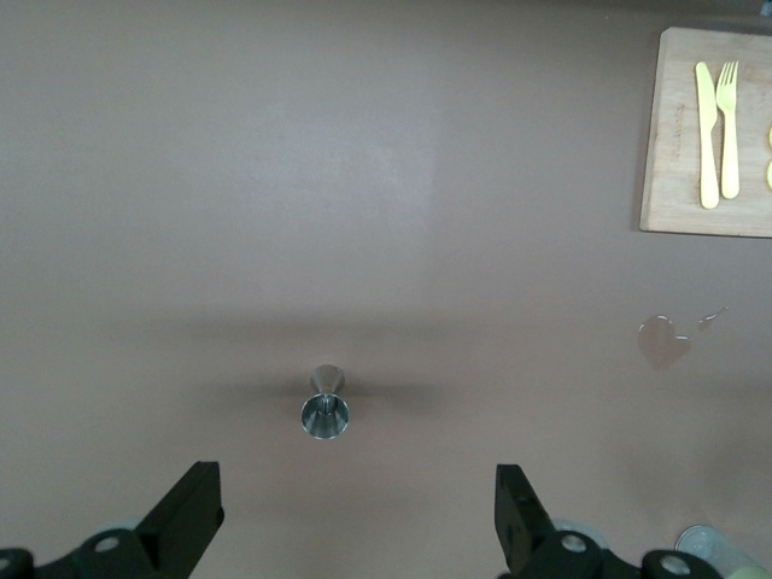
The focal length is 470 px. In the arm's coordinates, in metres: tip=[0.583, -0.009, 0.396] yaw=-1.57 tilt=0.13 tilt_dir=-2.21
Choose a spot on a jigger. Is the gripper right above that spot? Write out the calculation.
Jigger: at (326, 404)
Going straight down, the gripper lands at: (346, 292)
Error right in the image: about -0.026 m
Error up in the image: about -0.108 m
Image right, in the arm's axes = (cos(yaw), sin(yaw)) = (cos(-1.57), sin(-1.57)) = (0.001, -1.000)
Image up, in the arm's axes = (-sin(yaw), cos(yaw)) = (1.000, 0.001)
Move = error right * image right + error up * image up = -0.026 * (0.001, -1.000) + (-0.108) * (1.000, 0.001) = (-0.108, 0.026) m
Goal = tip + move = (0.583, -0.009) + (-0.108, 0.026) = (0.475, 0.017) m
Distance to move = sqrt((-0.108)^2 + 0.026^2) = 0.111 m
Lined up (within 0.02 m)? 0.111 >= 0.02, so no
